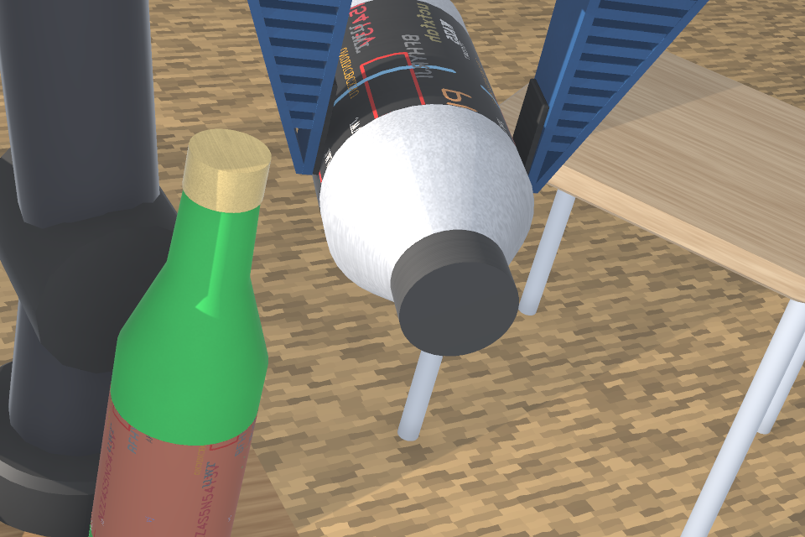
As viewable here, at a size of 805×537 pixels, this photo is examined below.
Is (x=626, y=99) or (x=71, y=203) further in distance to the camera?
(x=626, y=99)

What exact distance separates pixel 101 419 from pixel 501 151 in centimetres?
33.5

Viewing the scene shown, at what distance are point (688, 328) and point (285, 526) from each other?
1.611m

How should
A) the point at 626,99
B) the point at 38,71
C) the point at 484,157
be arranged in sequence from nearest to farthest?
the point at 484,157
the point at 38,71
the point at 626,99

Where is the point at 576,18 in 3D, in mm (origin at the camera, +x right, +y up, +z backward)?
(45, 64, -372)

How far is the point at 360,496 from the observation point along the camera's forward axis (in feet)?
5.769

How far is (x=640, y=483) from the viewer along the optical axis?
1.898 m

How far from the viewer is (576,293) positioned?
224.0cm

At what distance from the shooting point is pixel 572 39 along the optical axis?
374 mm

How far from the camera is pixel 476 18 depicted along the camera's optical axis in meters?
3.023

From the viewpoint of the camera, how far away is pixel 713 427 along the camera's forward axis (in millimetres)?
2035

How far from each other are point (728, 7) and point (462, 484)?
194.3 cm

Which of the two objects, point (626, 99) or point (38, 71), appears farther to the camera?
point (626, 99)

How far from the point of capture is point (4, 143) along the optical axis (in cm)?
222.4

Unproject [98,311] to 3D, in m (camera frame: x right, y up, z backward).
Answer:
(-0.125, -0.018, -0.594)

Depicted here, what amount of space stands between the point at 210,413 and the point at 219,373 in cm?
1.7

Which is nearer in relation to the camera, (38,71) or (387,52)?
(387,52)

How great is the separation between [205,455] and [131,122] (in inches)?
5.24

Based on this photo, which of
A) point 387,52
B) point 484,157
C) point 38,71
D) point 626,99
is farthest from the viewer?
point 626,99

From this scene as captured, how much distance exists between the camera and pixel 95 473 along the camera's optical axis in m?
0.649

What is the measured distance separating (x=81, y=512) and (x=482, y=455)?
1256 millimetres

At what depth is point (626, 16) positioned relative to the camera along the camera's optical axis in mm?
370

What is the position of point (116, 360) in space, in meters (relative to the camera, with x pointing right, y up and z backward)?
(-0.112, -0.036, -0.564)
